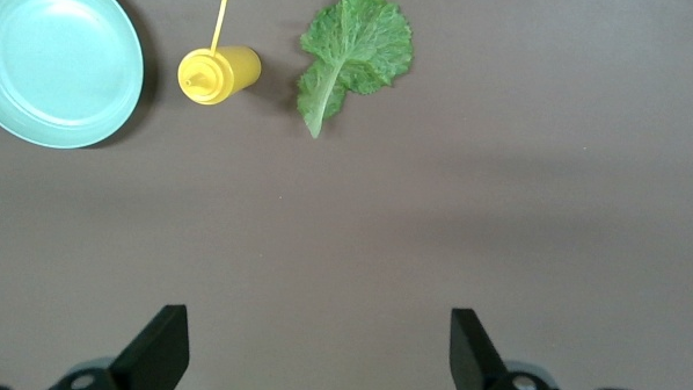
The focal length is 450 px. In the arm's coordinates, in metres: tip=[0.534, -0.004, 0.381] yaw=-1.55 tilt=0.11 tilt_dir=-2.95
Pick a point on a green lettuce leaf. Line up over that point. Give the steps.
Green lettuce leaf: at (358, 37)
Going straight down, the gripper lands at: (334, 134)
Offset right in the picture ≈ 0.029 m
Offset up in the picture ≈ 0.111 m
Picture right, in the arm's axes = (cos(yaw), sin(yaw)) = (cos(-1.55), sin(-1.55)) = (0.021, -1.000)
Picture up, in the arm's axes = (-sin(yaw), cos(yaw)) = (1.000, 0.021)
Move = offset right × picture right + offset up × picture up = 0.029 × (0.021, -1.000) + 0.111 × (1.000, 0.021) = (0.112, -0.027) m
Goal = tip + move = (0.534, -0.004) + (0.112, -0.027) = (0.646, -0.031) m
Distance to move = √(0.112² + (-0.027)²) = 0.115 m
Lined up to begin with (within 0.02 m)? 0.115 ≥ 0.02, so no
